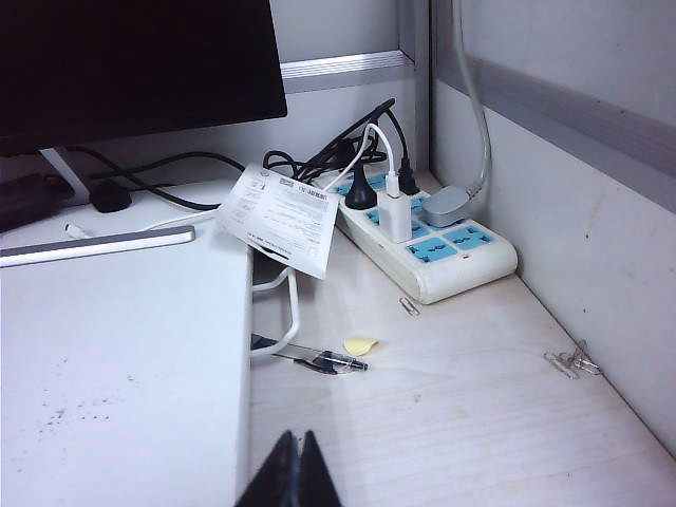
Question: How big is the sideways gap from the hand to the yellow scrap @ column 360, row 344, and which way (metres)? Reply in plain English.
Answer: Lining my fingers up with the yellow scrap @ column 360, row 344 takes a sideways move of 0.018 m to the right.

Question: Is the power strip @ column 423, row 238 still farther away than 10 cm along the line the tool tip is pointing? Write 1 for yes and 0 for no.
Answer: 1

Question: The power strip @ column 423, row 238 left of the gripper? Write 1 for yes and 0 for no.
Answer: 0

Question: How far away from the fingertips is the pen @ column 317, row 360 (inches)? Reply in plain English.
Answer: The gap between the jaw tips and the pen @ column 317, row 360 is about 11.0 in.

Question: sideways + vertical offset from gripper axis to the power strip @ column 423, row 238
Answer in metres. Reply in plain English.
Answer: To line the gripper up with the power strip @ column 423, row 238 in its own frame, it should move 0.077 m to the right and 0.146 m down.

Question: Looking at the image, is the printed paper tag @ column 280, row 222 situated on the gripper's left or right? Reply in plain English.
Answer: With the gripper as reference, the printed paper tag @ column 280, row 222 sits to the left.

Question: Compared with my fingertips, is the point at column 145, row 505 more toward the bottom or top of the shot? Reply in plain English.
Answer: The point at column 145, row 505 is closer to the bottom edge than the fingertips.

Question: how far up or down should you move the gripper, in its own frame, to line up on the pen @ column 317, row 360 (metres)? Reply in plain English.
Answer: The gripper's vertical error to the pen @ column 317, row 360, expressed in its own frame, is 0.184 m down.

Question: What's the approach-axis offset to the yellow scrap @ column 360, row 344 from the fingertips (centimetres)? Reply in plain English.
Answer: In the pointing direction, the distance still to close between the jaws and the yellow scrap @ column 360, row 344 is 22.7 cm.

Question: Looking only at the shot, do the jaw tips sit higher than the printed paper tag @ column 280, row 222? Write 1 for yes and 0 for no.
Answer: 0.

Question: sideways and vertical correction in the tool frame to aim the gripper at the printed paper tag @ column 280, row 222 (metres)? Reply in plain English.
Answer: To line the gripper up with the printed paper tag @ column 280, row 222 in its own frame, it should move 0.059 m to the left and 0.133 m down.

